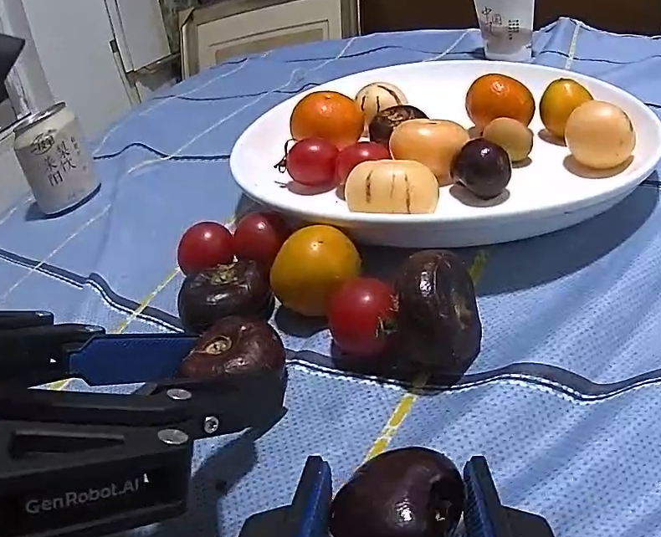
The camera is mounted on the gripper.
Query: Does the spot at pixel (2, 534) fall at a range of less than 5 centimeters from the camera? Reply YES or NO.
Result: NO
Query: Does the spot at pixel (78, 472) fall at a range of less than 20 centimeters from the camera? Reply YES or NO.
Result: YES
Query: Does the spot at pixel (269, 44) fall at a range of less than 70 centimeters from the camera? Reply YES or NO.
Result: NO
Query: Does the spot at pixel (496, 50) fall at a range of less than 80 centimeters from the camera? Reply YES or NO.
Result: YES
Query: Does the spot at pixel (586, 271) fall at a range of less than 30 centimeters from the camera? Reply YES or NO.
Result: YES
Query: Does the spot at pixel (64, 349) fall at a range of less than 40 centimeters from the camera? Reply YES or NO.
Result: YES
